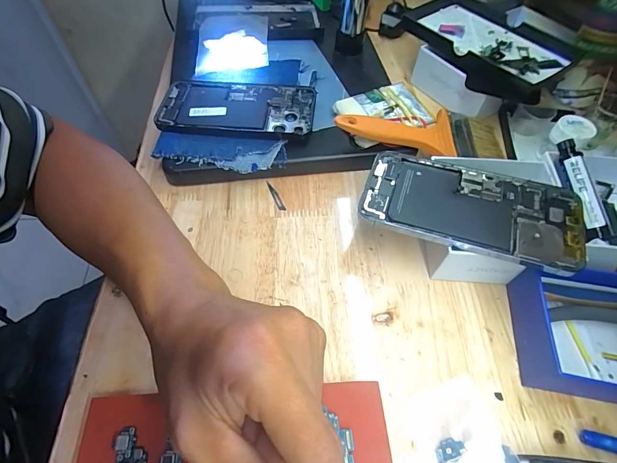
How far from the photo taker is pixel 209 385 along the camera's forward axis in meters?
0.129

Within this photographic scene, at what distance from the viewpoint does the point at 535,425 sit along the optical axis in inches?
9.21

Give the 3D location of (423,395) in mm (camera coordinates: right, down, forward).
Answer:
(79, 113, 237)

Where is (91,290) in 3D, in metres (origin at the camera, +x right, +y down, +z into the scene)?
(-0.263, 0.072, 0.409)

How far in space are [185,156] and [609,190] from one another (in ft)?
1.312

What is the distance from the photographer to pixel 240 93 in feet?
1.191

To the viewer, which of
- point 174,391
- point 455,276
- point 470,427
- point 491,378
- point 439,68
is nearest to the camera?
point 174,391

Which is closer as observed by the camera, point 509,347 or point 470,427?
point 470,427

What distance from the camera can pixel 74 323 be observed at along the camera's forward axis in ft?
1.260

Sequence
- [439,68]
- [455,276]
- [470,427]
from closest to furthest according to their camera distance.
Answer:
1. [470,427]
2. [455,276]
3. [439,68]

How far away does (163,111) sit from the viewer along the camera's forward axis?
34.6 cm

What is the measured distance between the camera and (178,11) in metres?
0.559

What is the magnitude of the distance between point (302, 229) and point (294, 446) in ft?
0.701

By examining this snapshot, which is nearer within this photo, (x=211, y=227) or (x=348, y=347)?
(x=348, y=347)

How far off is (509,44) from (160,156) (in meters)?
0.393

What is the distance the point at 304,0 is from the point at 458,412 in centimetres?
49.6

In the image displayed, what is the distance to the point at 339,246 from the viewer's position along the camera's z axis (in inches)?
12.03

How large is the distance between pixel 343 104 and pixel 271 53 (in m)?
0.125

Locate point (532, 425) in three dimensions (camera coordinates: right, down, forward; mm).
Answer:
(152, 132, 234)

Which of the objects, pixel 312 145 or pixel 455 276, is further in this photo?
pixel 312 145

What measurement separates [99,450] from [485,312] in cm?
28.9

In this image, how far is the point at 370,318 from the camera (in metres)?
0.272

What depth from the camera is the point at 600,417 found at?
237 millimetres
